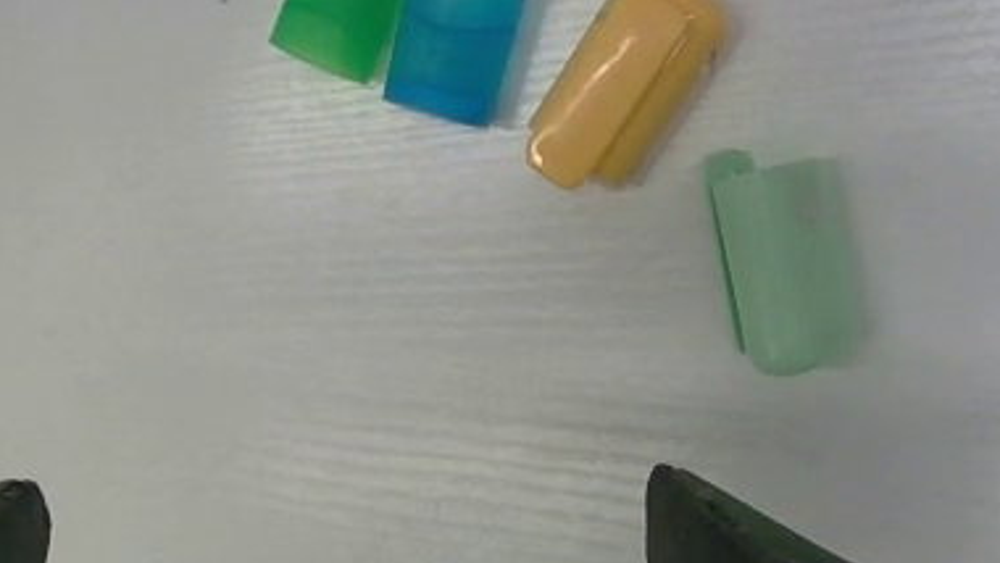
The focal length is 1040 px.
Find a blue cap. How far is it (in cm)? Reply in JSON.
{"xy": [459, 24], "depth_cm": 22.0}
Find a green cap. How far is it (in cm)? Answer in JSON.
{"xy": [335, 24], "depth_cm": 23.5}
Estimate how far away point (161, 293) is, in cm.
28.8
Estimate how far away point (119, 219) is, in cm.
29.0
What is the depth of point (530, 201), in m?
0.232
